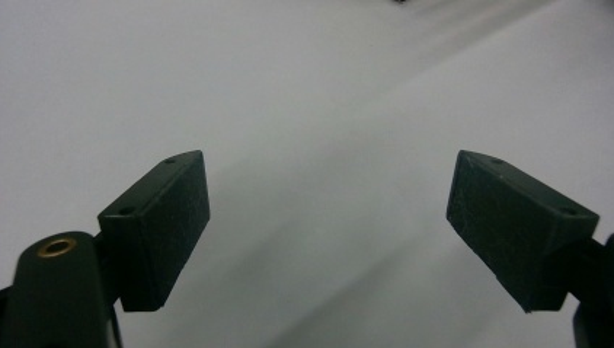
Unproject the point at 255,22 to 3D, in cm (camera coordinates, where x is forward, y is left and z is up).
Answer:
(18.6, 3.1, 8.9)

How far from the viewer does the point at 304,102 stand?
0.158m

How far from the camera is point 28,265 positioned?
61 mm

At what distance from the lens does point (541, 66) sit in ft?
0.553

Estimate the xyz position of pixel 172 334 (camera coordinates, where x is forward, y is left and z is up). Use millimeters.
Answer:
(109, 47, -56)

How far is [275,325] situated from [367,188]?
0.213ft

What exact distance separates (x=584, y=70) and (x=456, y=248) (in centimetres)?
13.0

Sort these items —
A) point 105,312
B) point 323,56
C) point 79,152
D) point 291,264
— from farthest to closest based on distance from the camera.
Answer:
point 323,56 → point 79,152 → point 291,264 → point 105,312

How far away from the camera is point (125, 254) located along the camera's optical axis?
0.069 m

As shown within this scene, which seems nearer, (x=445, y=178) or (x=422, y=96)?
(x=445, y=178)

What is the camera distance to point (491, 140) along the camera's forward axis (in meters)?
0.146

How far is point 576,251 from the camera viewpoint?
0.221 feet

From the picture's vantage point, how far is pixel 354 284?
117 millimetres

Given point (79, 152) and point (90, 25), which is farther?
point (90, 25)

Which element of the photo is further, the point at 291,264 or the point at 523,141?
the point at 523,141

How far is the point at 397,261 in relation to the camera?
0.121 m

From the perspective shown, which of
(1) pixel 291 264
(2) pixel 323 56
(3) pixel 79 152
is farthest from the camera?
(2) pixel 323 56

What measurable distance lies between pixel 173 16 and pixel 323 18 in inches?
3.52

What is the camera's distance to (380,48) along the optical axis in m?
0.177

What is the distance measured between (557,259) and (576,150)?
0.347 ft

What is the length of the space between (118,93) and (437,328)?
6.94 inches

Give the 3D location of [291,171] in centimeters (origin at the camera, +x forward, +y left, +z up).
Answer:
(13.9, 0.7, 0.1)

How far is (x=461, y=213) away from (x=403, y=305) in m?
0.042
